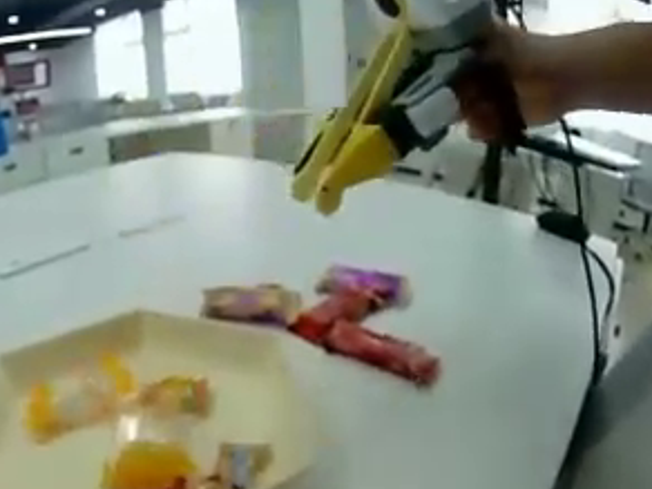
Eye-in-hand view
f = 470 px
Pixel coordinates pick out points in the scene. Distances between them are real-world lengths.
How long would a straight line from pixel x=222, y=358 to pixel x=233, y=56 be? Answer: About 533.3 centimetres, straight-line.
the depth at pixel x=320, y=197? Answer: Roughly 28.6 centimetres.
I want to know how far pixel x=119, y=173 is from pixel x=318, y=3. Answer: It's about 356.3 centimetres.
